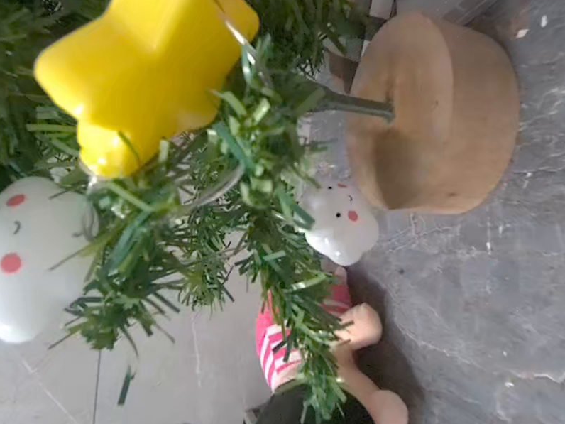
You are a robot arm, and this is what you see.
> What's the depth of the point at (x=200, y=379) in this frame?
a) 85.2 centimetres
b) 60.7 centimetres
b)
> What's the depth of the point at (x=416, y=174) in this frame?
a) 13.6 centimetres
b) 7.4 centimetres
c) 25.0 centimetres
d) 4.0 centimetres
c)
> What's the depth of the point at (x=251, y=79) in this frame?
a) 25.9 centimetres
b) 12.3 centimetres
b)
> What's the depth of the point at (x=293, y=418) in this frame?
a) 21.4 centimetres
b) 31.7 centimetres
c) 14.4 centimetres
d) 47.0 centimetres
b)
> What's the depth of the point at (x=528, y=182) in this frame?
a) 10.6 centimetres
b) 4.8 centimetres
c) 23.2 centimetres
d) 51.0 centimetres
c)
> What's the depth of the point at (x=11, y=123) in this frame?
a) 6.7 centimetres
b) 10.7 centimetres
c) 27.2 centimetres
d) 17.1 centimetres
d)
